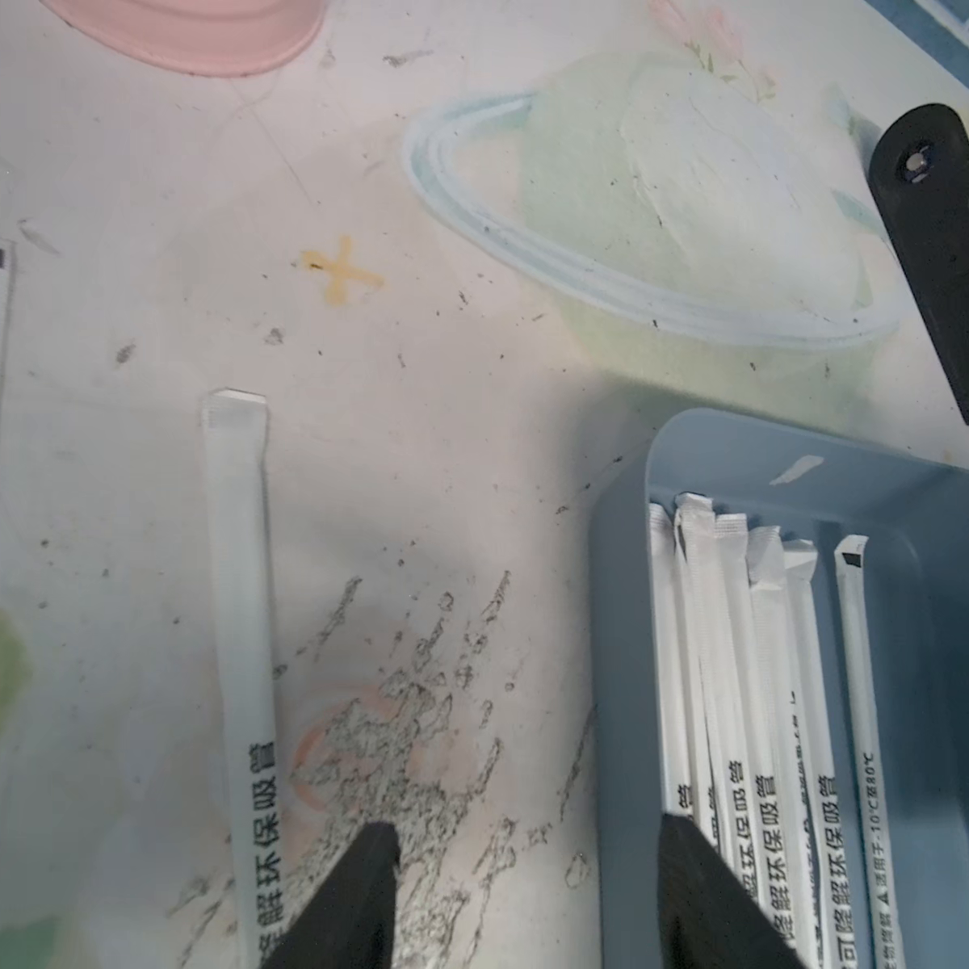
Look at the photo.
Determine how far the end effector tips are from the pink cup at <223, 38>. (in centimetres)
about 21.0 centimetres

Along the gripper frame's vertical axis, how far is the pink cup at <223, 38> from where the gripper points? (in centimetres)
up 13.3 centimetres

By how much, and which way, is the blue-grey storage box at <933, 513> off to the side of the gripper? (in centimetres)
right 17.2 centimetres

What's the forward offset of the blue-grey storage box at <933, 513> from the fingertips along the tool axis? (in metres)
about 0.143 metres

